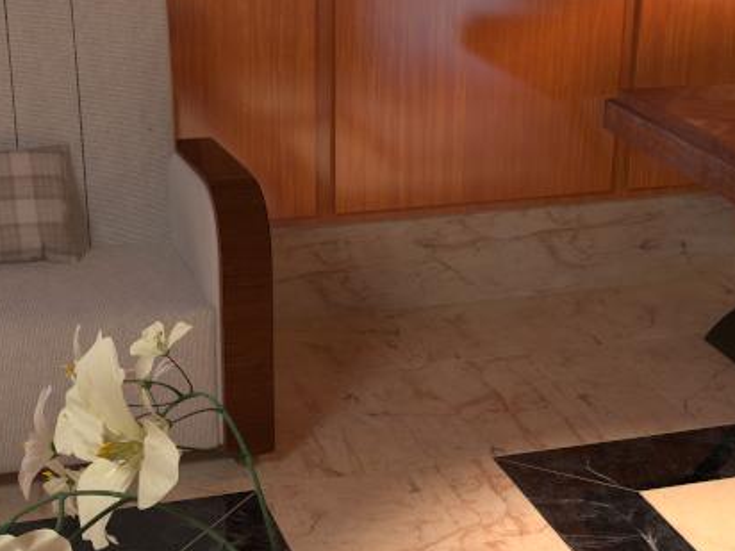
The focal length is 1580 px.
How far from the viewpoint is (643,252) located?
4.27m

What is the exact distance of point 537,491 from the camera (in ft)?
10.4

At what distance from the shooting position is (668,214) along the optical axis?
14.0 feet

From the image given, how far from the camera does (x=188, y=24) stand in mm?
3643

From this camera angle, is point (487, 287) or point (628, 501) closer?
point (628, 501)

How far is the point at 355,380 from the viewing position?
367 cm

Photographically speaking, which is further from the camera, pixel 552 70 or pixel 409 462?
pixel 552 70

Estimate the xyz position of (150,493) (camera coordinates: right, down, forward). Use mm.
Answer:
(-129, 130, 940)

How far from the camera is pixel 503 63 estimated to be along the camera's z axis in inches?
154

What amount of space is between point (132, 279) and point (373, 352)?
0.84m

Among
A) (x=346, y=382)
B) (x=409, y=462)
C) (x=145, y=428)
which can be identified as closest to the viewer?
(x=145, y=428)

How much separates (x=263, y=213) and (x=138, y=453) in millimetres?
2097

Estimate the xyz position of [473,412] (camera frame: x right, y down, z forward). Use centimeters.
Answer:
(24, 31, 351)

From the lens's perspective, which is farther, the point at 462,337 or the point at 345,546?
the point at 462,337

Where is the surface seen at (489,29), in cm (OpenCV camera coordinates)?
(30, -60, 387)

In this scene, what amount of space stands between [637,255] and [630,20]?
2.15ft

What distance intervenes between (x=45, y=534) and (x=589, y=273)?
3.49 metres

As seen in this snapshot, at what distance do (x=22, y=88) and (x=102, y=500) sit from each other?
2.38 m

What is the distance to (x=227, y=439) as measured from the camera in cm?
318

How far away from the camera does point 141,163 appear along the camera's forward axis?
339 centimetres

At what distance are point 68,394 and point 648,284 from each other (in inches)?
134

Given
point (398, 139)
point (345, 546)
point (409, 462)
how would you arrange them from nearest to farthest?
1. point (345, 546)
2. point (409, 462)
3. point (398, 139)

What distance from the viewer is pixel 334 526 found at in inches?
119
